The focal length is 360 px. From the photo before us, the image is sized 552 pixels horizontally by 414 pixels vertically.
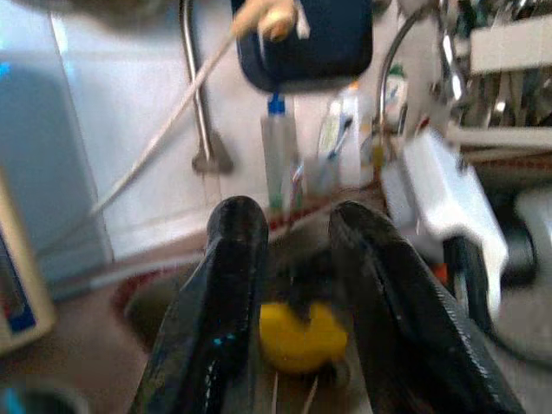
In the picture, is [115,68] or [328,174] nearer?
[115,68]

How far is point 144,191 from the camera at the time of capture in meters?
0.49

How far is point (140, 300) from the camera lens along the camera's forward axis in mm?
409

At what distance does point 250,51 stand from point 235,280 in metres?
0.55

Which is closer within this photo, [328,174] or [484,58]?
[328,174]

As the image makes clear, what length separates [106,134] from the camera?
45.3 cm

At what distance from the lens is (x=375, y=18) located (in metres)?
0.73

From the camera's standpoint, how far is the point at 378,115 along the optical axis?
2.589 ft

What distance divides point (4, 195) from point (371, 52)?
60.0 cm

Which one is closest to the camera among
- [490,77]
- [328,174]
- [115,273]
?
[115,273]

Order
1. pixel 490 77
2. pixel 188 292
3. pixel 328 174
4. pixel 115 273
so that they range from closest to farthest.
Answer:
pixel 188 292 → pixel 115 273 → pixel 328 174 → pixel 490 77

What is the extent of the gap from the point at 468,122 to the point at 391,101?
0.23 metres

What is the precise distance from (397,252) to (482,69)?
90.8cm

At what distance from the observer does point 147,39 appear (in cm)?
47.7

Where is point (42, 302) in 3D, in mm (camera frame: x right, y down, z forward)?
(-202, 82, 299)

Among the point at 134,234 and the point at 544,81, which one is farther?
the point at 544,81

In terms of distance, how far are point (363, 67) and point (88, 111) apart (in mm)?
465

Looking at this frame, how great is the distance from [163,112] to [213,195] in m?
0.15

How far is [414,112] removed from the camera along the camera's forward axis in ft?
2.86

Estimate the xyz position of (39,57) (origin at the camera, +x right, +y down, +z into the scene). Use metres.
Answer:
(-0.273, -0.172, 0.401)

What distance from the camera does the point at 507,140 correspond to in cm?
79.4

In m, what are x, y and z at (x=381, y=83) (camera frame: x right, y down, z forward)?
(0.232, -0.273, 0.767)

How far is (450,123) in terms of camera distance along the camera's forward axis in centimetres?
88.0
